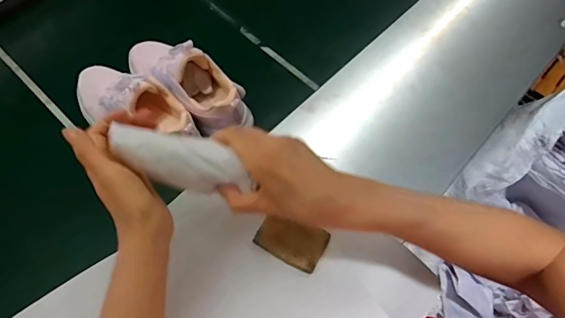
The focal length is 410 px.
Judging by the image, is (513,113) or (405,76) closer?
(405,76)

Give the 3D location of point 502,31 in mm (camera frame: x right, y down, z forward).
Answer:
(370, -215, 691)

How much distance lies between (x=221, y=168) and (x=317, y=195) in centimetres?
8.8

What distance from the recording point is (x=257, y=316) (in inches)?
15.98

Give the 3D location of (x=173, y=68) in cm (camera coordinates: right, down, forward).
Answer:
(-14.5, -12.0, 54.8)

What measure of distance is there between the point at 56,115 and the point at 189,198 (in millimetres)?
331

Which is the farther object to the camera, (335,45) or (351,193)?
(335,45)

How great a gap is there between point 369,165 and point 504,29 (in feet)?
1.156

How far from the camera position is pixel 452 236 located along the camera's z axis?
14.32 inches

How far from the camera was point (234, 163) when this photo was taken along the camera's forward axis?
36.5 cm

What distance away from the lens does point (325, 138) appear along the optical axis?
1.951 feet

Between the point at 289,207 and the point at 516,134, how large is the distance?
22.25 inches

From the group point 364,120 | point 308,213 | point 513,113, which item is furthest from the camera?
point 513,113

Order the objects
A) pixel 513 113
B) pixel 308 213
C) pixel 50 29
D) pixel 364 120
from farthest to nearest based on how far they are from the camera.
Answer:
pixel 513 113 → pixel 50 29 → pixel 364 120 → pixel 308 213

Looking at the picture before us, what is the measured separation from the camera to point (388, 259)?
452mm

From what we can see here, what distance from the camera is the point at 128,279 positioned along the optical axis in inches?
12.95

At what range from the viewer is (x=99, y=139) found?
38.6 centimetres

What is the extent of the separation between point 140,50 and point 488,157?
2.015 feet

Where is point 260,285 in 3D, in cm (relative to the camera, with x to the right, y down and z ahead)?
(-2.2, 12.9, 41.9)

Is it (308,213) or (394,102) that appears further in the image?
(394,102)

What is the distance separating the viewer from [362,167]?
1.919ft

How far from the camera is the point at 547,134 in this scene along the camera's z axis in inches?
27.65

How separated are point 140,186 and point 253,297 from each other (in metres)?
0.162
